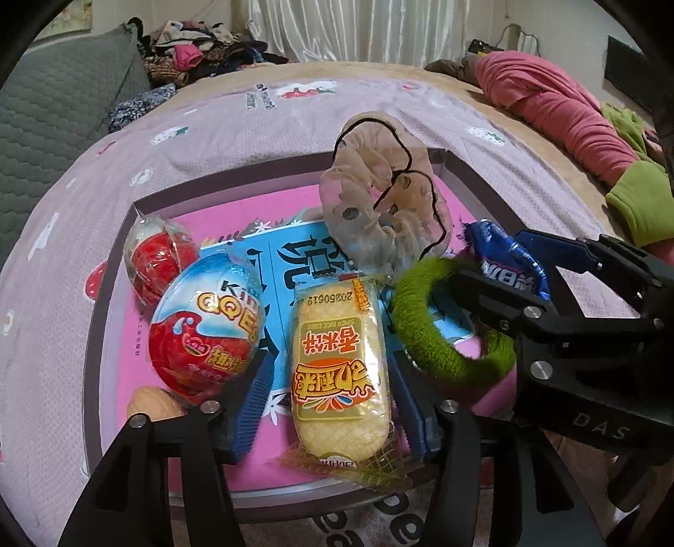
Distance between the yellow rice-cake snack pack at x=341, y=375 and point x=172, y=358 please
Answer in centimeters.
6.8

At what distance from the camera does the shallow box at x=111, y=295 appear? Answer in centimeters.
13.3

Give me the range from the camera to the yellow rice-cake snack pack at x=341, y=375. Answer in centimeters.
9.6

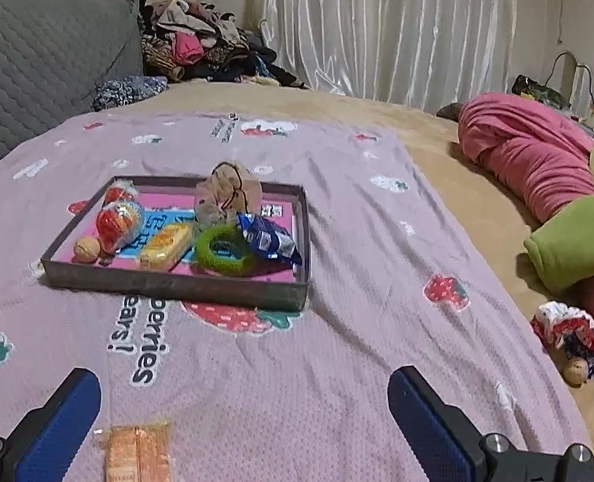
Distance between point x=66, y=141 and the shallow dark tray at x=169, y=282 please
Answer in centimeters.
61.7

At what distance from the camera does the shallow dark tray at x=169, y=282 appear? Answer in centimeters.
33.3

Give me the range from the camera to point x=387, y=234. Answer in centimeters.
49.1

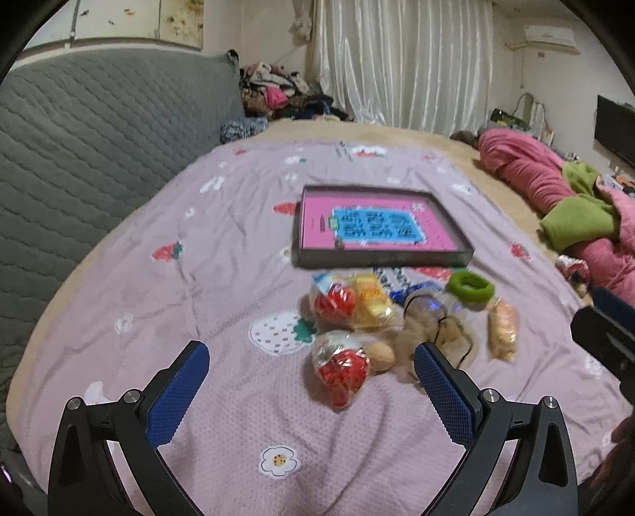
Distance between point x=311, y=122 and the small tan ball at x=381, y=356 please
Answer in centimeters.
159.0

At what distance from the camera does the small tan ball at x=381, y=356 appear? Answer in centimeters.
23.6

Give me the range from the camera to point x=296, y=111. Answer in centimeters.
160.0

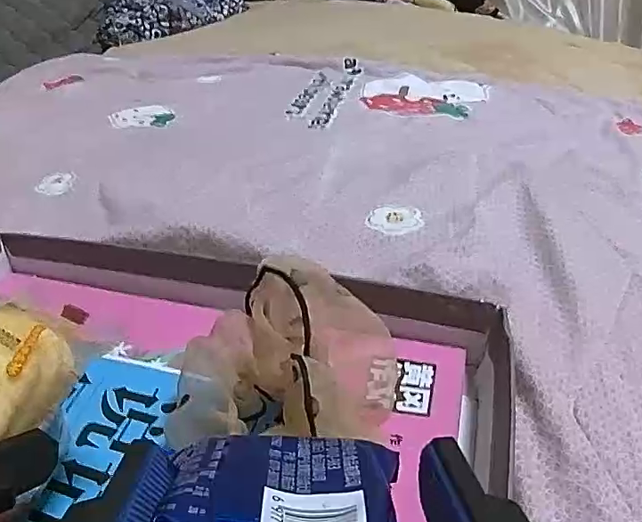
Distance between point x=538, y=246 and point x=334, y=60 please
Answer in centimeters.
47.8

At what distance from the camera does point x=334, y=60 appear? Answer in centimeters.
70.9

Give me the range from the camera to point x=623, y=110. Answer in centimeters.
60.7

